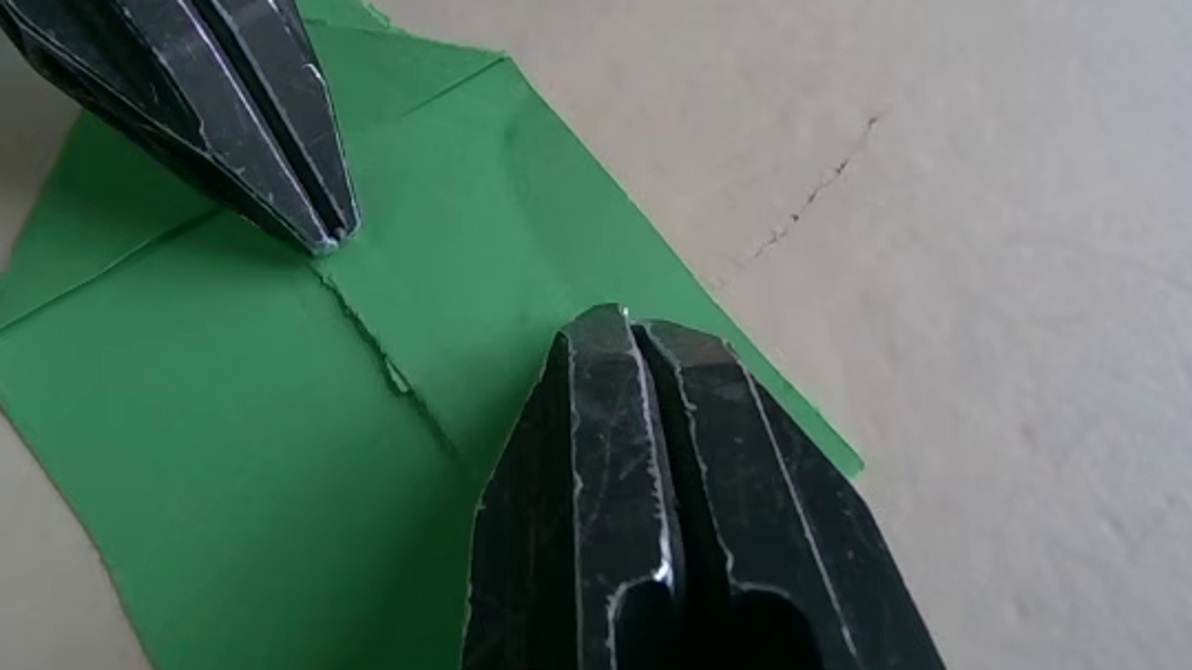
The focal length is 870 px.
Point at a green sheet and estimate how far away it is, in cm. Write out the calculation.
Location: (268, 427)
Edges: (61, 487), (606, 176)
Span in the image = √((606 − 61)² + (487 − 176)²) = 627 px
Physical span ≈ 7.5 cm
Distance = focal length × physical span ÷ span in the image = 870 × 7.5 ÷ 627 = 10.4 cm
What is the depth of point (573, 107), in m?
0.121
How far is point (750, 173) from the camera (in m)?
0.115
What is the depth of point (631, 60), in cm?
12.5
